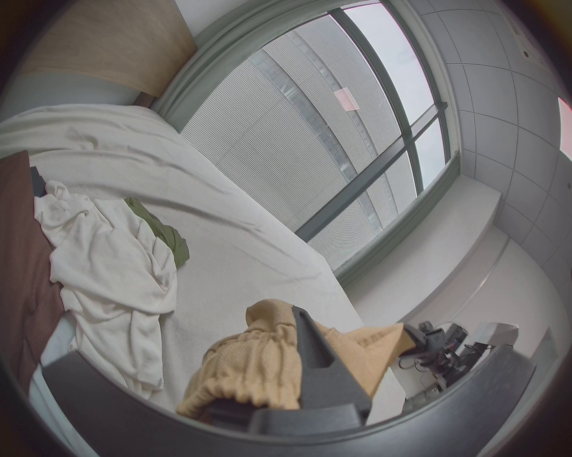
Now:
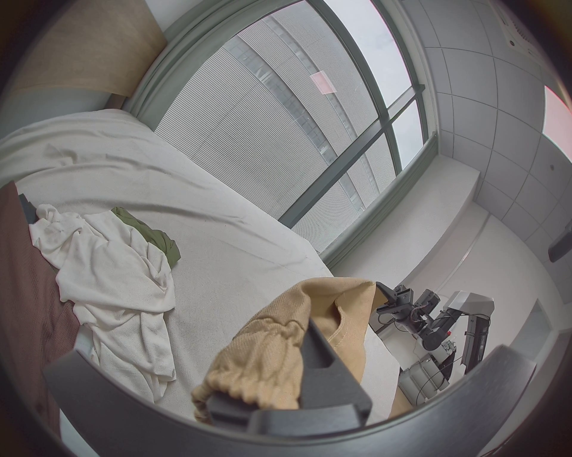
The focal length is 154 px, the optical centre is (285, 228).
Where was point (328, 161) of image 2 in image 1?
[348, 178]
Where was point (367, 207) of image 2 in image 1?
[385, 227]
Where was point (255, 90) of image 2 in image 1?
[280, 103]
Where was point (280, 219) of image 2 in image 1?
[296, 232]
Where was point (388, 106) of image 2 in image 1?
[411, 124]
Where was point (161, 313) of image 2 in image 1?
[157, 315]
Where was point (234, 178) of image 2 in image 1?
[253, 188]
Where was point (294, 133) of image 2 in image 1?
[316, 148]
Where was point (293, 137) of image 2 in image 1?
[314, 151]
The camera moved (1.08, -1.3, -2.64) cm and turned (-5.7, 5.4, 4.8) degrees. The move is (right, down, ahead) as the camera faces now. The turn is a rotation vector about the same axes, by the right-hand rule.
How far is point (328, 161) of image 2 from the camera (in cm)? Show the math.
Match in image 1: (348, 178)
Lens distortion: small
With the camera's turn undone = (348, 178) rotated by (5.7, -5.4, -4.8) degrees = (329, 158)
Shift in y = 158 - 161 = -3 px, too small to triangulate
Estimated depth: about 143.7 cm
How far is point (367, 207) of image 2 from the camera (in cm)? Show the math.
Match in image 1: (385, 227)
Lens distortion: too large to triangulate
Estimated depth: about 183.4 cm
